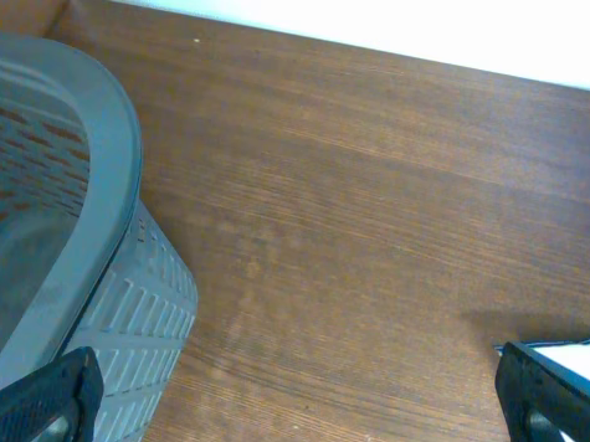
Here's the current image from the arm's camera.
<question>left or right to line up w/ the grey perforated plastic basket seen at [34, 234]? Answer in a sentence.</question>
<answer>Relative to the end effector, the grey perforated plastic basket seen at [34, 234] falls on the left.</answer>
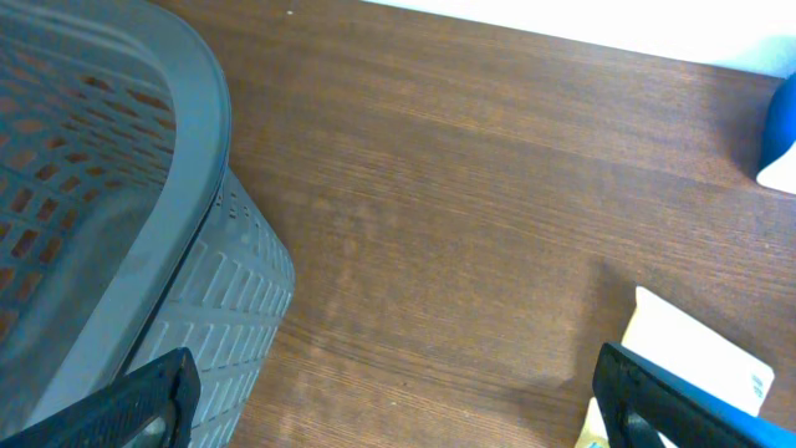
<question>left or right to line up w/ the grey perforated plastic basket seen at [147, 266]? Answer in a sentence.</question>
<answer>Relative to the end effector, the grey perforated plastic basket seen at [147, 266] falls on the left.</answer>
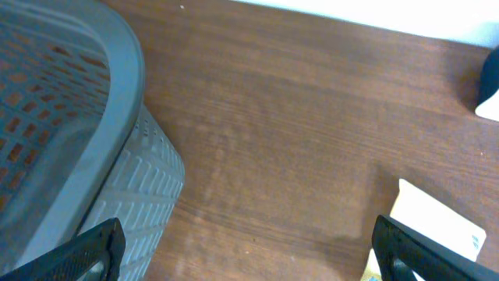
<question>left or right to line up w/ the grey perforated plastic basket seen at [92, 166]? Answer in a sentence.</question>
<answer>Relative to the end effector, the grey perforated plastic basket seen at [92, 166] falls on the left.</answer>
